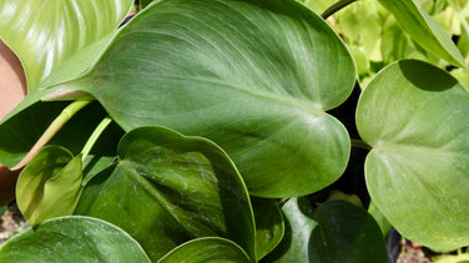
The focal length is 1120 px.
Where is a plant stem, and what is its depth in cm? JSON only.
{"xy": [54, 130], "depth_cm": 64.3}
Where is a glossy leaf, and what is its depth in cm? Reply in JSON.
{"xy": [235, 82], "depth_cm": 63.0}
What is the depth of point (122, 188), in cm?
64.1
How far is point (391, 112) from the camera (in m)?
0.676
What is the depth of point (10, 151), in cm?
67.7
